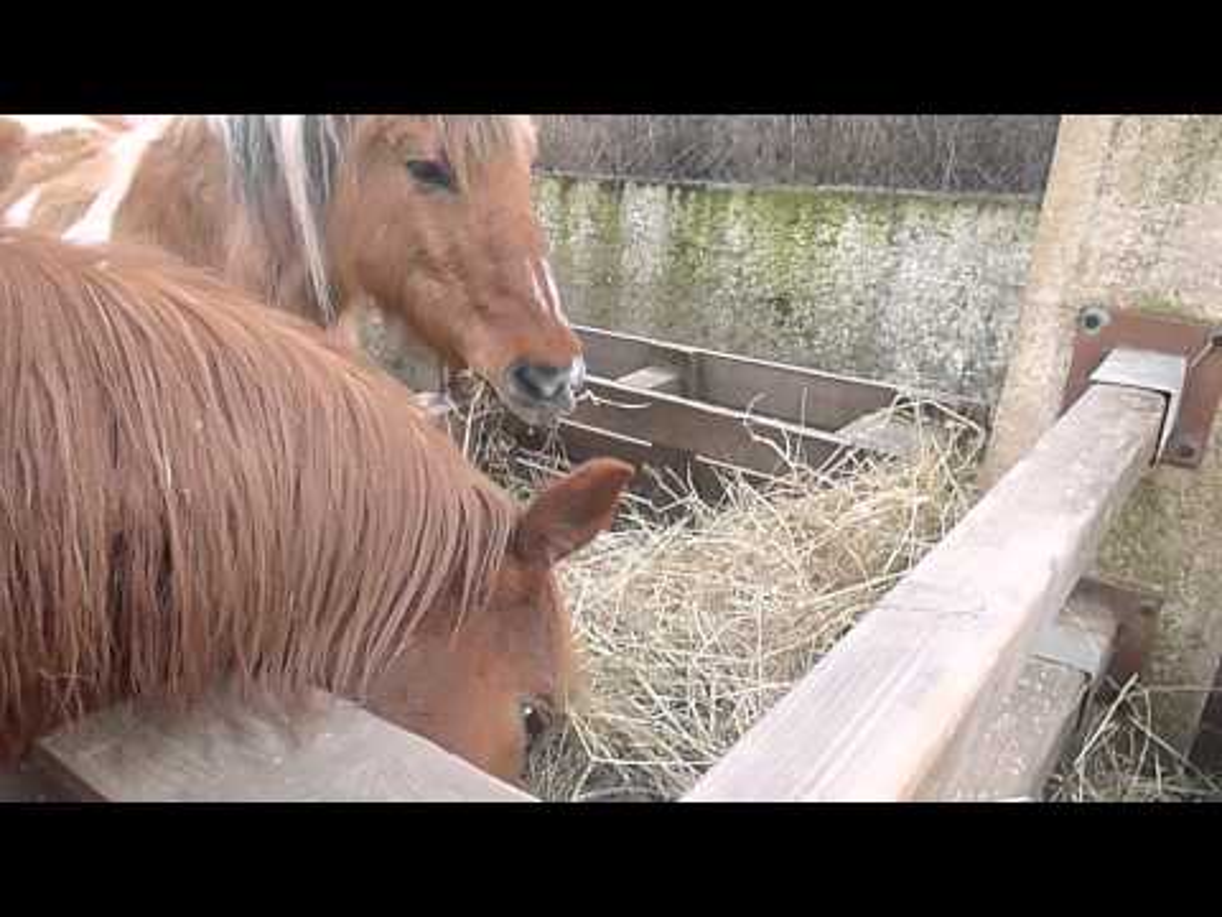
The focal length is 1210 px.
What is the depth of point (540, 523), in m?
1.437
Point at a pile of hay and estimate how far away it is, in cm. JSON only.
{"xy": [724, 599], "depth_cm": 238.5}
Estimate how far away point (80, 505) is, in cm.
120.0
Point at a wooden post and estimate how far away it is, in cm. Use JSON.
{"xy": [953, 625], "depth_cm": 117.2}
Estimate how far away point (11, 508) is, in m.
1.186
